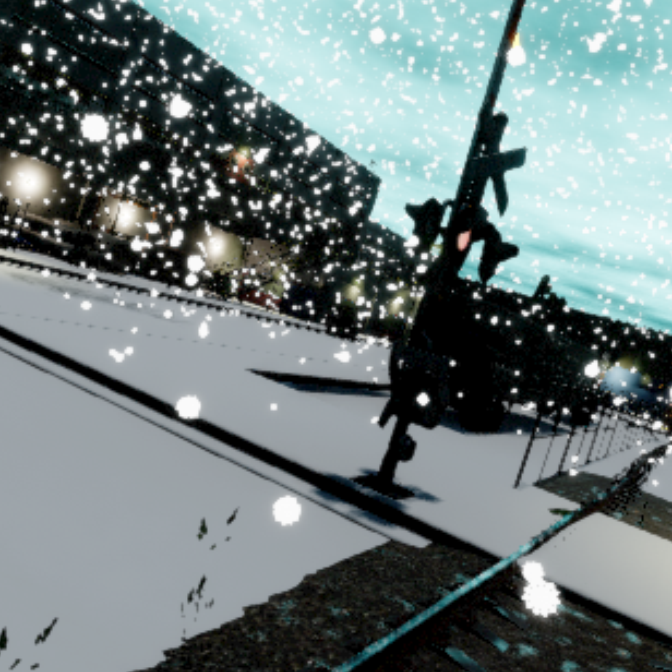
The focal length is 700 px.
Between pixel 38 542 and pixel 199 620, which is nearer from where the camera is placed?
pixel 199 620

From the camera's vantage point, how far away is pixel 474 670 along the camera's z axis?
524 cm

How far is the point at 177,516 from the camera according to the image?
688 centimetres

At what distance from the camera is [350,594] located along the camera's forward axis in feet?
19.9

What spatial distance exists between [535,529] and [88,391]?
6.89 metres

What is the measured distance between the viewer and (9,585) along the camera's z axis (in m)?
4.74

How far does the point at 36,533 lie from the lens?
5.63 metres

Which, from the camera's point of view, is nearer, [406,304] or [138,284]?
[138,284]

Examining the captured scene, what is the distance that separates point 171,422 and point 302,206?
51731 mm

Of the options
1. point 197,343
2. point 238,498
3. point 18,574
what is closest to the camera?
point 18,574

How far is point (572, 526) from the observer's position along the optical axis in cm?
1050

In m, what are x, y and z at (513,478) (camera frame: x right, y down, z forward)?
(3.40, 2.72, 13.08)

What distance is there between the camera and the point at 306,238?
205ft

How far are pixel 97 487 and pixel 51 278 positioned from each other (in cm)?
2159

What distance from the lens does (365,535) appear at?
26.2 feet

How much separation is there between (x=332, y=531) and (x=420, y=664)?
9.21ft

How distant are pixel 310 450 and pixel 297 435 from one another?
84 cm

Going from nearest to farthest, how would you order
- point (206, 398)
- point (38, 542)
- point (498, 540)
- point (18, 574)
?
point (18, 574)
point (38, 542)
point (498, 540)
point (206, 398)

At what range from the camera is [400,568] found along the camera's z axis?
23.1 ft

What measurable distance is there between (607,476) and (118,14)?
122 feet

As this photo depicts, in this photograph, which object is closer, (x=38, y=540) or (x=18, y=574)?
(x=18, y=574)

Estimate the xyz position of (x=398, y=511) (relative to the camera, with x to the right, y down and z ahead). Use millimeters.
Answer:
(781, 2163, 8528)

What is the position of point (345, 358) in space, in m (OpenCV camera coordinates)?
(0.17, 0.34, 10.24)
